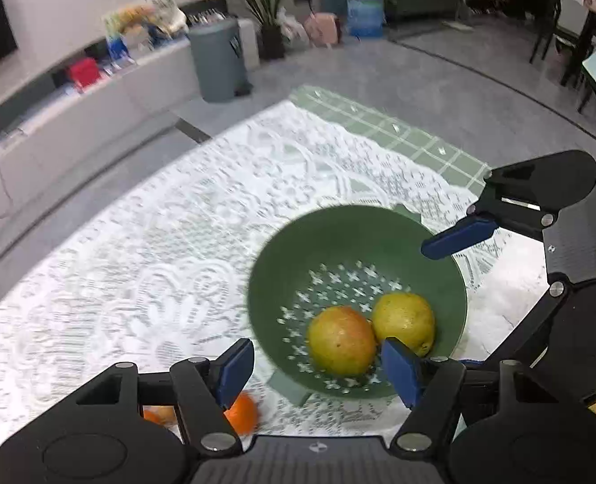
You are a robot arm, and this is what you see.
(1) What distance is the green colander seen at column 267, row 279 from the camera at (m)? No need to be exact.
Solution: 0.32 m
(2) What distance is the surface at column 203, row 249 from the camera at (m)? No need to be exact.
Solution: 0.43 m
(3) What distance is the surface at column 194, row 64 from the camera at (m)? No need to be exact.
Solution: 1.46 m
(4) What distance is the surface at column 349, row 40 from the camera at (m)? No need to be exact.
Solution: 2.06 m
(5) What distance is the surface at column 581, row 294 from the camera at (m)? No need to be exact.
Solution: 0.10 m
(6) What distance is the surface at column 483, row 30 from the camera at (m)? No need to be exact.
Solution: 2.49 m
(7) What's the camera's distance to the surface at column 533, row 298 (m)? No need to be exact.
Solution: 0.33 m
